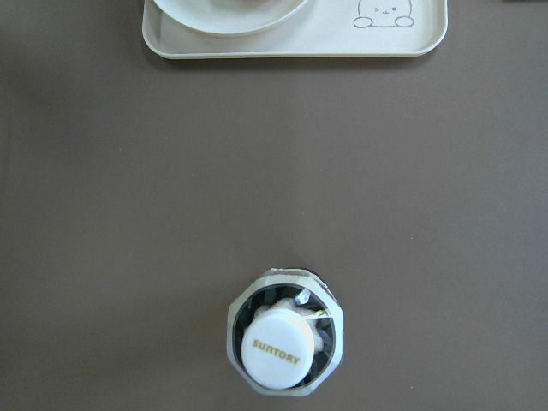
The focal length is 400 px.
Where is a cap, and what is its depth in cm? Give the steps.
Location: (278, 338)
Endpoints: (277, 308), (277, 389)
Size in pixels = 389 − 308 = 81 px
Real size ≈ 3.3 cm
Depth = focal length × real size ÷ size in pixels = 400 × 3.3 ÷ 81 = 16.3 cm
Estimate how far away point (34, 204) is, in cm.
39.7
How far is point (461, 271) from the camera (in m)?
0.36
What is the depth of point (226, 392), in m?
0.35
